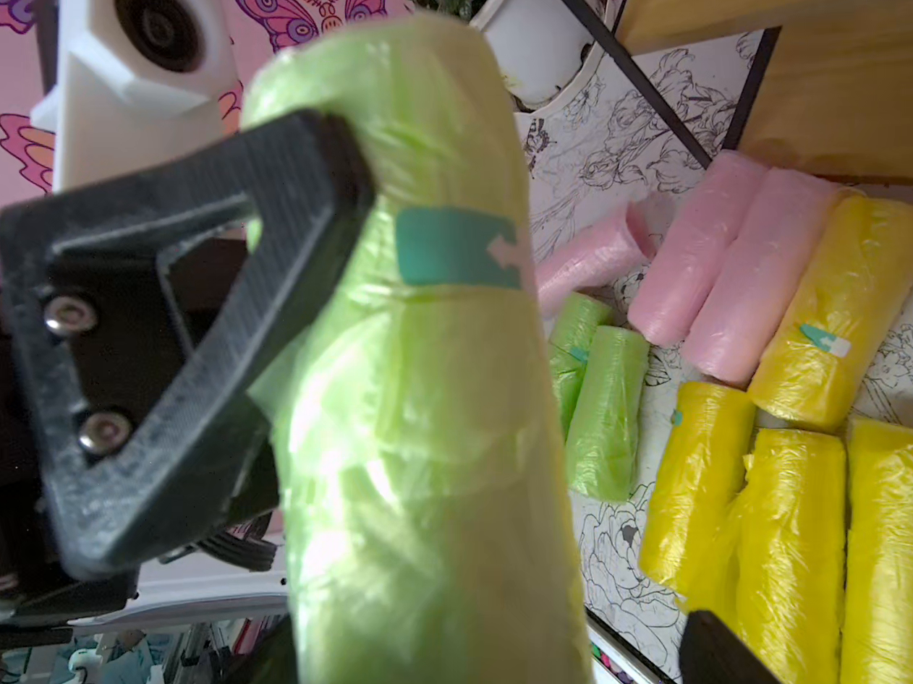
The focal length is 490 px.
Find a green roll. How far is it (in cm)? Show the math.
Pixel: (601, 443)
Opposite edges: (575, 409), (637, 417)
Apparent span = sqrt((637 - 575)^2 + (417 - 409)^2) = 63 px
Physical span: about 5.1 cm
Distance from the camera = focal length * physical span / apparent span = 490 * 5.1 / 63 = 39.7 cm
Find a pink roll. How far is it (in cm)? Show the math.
Pixel: (673, 290)
Opposite edges: (667, 233), (721, 260)
Apparent span = sqrt((721 - 667)^2 + (260 - 233)^2) = 60 px
Physical span: about 4.6 cm
Distance from the camera = focal length * physical span / apparent span = 490 * 4.6 / 60 = 37.6 cm
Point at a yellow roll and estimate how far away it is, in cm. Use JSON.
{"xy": [909, 468], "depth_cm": 25.6}
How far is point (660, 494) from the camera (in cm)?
35.1
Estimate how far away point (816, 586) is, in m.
0.28
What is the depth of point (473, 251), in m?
0.07
